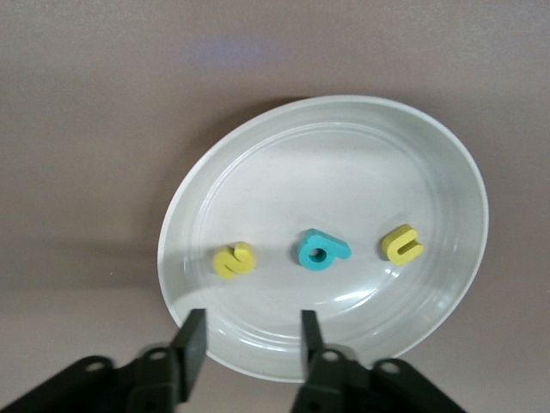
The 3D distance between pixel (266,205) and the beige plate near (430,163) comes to 9.8cm.
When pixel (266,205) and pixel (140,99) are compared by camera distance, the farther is pixel (266,205).
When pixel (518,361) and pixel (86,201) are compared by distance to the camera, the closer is pixel (86,201).
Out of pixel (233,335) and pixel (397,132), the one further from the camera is pixel (233,335).
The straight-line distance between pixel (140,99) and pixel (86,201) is 6.8cm.
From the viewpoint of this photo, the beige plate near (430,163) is 19.3cm away.
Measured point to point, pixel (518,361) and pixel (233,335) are 26.2cm apart.
